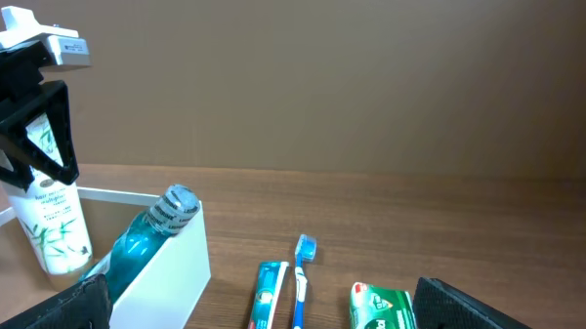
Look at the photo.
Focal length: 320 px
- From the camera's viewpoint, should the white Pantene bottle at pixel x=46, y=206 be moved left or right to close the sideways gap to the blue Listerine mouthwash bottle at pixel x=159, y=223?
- right
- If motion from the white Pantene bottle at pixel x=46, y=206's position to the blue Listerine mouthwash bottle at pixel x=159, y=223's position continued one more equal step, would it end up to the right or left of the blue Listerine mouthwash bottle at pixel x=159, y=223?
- right
